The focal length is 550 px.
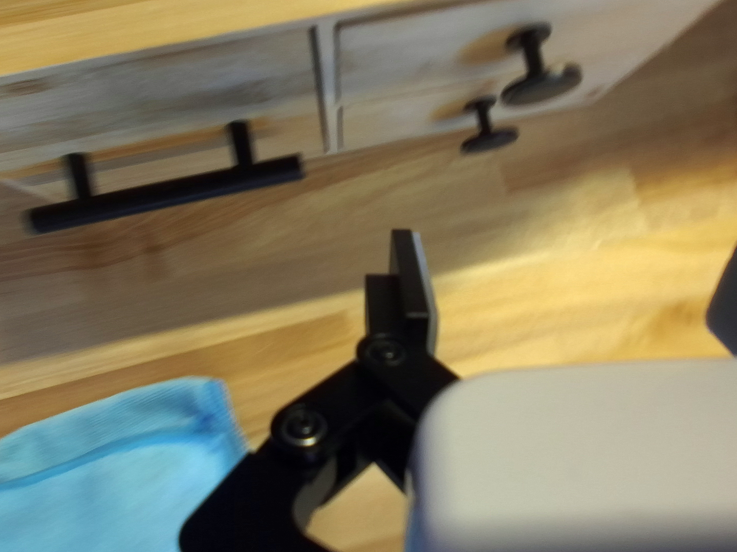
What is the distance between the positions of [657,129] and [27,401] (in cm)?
42.1

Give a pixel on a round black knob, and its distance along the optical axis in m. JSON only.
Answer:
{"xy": [541, 81], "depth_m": 0.228}

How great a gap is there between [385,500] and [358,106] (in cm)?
22.6

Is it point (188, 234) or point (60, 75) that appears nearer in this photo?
point (60, 75)

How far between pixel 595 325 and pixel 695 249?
0.078m

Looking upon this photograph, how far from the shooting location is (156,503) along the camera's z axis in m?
0.270

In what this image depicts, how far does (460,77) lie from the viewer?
251 mm

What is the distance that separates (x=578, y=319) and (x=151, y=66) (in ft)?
0.896

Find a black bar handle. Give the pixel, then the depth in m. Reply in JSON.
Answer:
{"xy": [165, 192], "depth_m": 0.239}

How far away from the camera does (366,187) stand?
0.333 meters

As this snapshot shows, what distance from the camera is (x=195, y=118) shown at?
0.228m

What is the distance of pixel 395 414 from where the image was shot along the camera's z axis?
0.314 feet

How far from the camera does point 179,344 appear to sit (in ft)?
1.061

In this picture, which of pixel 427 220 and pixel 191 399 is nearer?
pixel 191 399

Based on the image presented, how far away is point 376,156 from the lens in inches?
13.15

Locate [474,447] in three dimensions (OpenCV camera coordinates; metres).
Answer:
(0.013, 0.021, 0.068)

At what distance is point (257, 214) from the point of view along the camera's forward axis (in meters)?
0.329

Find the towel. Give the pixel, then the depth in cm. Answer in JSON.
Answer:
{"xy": [103, 476], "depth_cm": 27.1}

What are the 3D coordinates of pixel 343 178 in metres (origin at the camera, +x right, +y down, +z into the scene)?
(-0.016, -0.061, 0.333)

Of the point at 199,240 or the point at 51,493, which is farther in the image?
the point at 199,240
